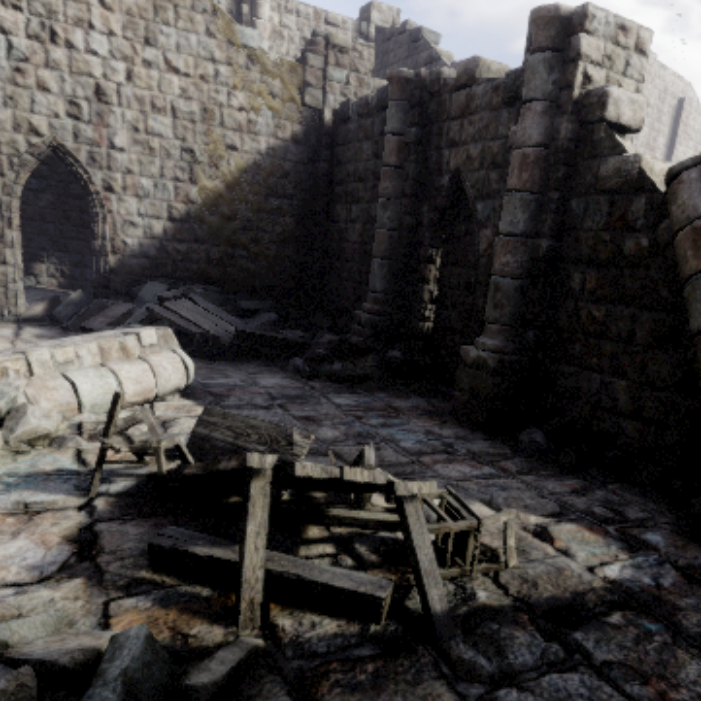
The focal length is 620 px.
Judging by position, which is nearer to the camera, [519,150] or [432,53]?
[519,150]

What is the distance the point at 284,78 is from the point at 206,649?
53.7 feet

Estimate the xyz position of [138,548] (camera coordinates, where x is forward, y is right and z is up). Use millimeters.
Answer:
(5079, -1676, -1618)

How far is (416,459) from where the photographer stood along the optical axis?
7.95 meters

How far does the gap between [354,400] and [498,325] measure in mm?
2892

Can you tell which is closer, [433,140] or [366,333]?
[433,140]

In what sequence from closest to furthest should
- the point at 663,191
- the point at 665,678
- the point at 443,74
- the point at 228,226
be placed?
the point at 665,678, the point at 663,191, the point at 443,74, the point at 228,226

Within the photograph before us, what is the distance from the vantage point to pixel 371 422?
31.8ft

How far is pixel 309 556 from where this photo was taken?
508 cm

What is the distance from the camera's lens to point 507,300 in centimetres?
958

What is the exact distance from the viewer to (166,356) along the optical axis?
32.5 feet

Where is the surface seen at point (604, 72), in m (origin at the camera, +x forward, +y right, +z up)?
(9.03, 3.63, 3.84)

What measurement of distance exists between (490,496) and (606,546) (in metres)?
1.52

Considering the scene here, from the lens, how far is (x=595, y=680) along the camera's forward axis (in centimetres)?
355

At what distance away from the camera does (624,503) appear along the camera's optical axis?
266 inches

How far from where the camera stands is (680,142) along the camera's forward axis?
35.1 meters

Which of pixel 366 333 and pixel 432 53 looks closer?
pixel 366 333

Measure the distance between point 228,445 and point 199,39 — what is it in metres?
13.1

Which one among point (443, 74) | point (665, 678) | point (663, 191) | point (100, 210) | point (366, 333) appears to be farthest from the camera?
point (100, 210)

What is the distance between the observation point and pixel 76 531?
5.34 meters

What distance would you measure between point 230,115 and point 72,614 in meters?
15.2

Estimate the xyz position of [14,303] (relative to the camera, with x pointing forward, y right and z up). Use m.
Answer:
(16.17, -7.74, 0.92)

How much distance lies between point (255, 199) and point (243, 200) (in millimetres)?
315
